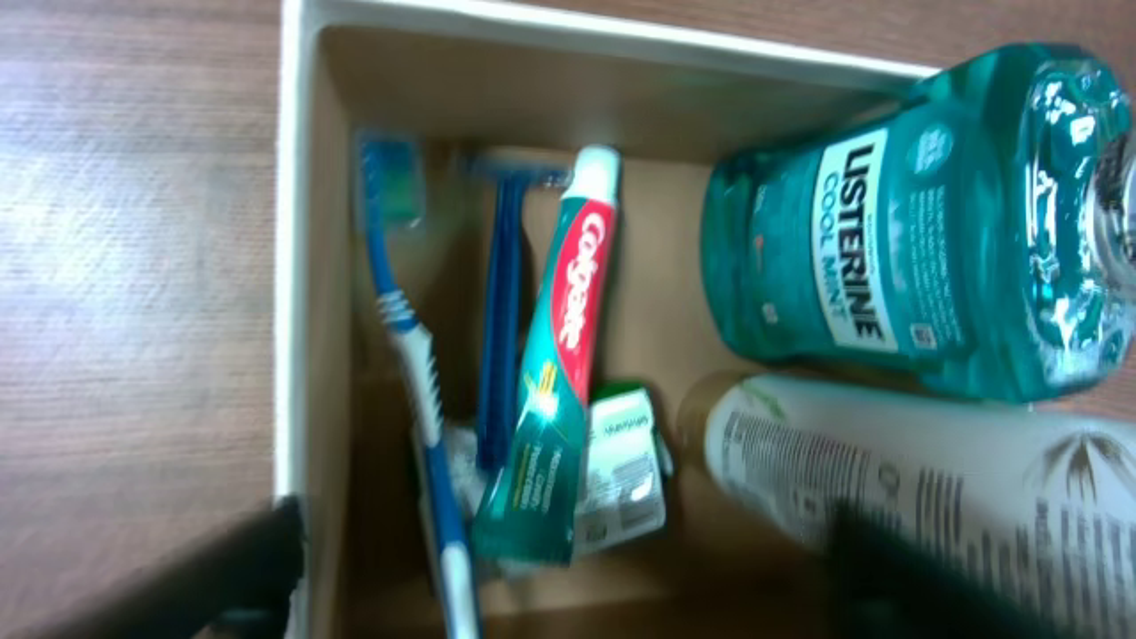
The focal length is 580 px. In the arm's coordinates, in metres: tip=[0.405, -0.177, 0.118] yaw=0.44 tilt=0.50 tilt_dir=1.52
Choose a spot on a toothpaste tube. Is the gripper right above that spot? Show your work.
Toothpaste tube: at (522, 522)
Spot straight below the gripper: (488, 413)
Offset right in the image ≈ 0.008 m
Offset up in the image ≈ -0.032 m
Image right, in the arm's axes = (cos(yaw), sin(yaw)) = (cos(0.44), sin(0.44)) = (0.905, 0.426)
Image up, in the arm's axes = (-sin(yaw), cos(yaw)) = (-0.426, 0.905)
Move = offset right · image right + offset up · image up = 0.008 · (0.905, 0.426) + (-0.032) · (-0.426, 0.905) = (0.021, -0.026) m
New position = tip + move = (0.405, -0.177) + (0.021, -0.026) = (0.426, -0.203) m
Length of the move = √(0.021² + (-0.026)²) = 0.033 m
Lined up (within 0.02 m)? 0.033 ≥ 0.02, so no
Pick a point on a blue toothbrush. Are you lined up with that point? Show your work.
Blue toothbrush: at (432, 449)
Spot straight below the gripper: (488, 413)
Offset right in the image ≈ -0.019 m
Offset up in the image ≈ -0.008 m
Image right, in the arm's axes = (cos(yaw), sin(yaw)) = (cos(0.44), sin(0.44)) = (0.905, 0.426)
Image up, in the arm's axes = (-sin(yaw), cos(yaw)) = (-0.426, 0.905)
Move = offset right · image right + offset up · image up = -0.019 · (0.905, 0.426) + (-0.008) · (-0.426, 0.905) = (-0.014, -0.015) m
New position = tip + move = (0.405, -0.177) + (-0.014, -0.015) = (0.391, -0.192) m
Length of the move = √((-0.014)² + (-0.015)²) = 0.021 m
Lined up (within 0.02 m)? 0.021 ≥ 0.02, so no
